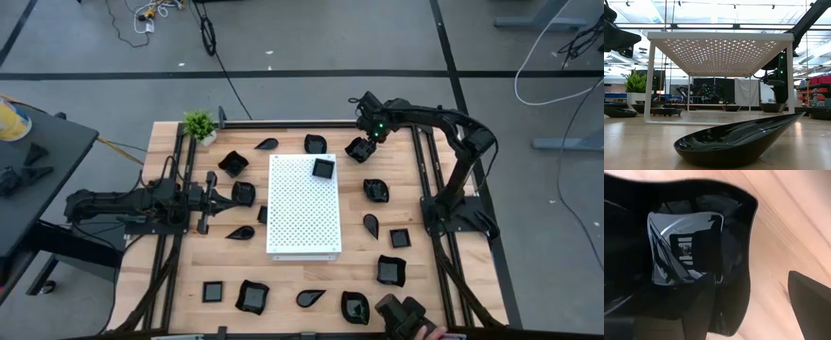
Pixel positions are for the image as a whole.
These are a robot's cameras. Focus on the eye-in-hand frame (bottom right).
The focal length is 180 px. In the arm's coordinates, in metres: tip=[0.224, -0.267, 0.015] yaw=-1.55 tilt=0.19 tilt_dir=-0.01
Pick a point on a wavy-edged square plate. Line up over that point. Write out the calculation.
Wavy-edged square plate: at (667, 247)
Where the gripper would land: (750, 267)
Error right in the image ≈ -0.062 m
Error up in the image ≈ 0.015 m
Image right, in the arm's axes = (cos(yaw), sin(yaw)) = (cos(-1.55), sin(-1.55)) = (0.021, -1.000)
Image up, in the arm's axes = (-sin(yaw), cos(yaw)) = (1.000, 0.021)
Move = error right * image right + error up * image up = -0.062 * (0.021, -1.000) + 0.015 * (1.000, 0.021) = (0.014, 0.062) m
Goal = tip + move = (0.224, -0.267) + (0.014, 0.062) = (0.238, -0.205) m
Distance to move = sqrt(0.014^2 + 0.062^2) = 0.064 m
Lined up already (within 0.02 m)? 0.064 >= 0.02, so no
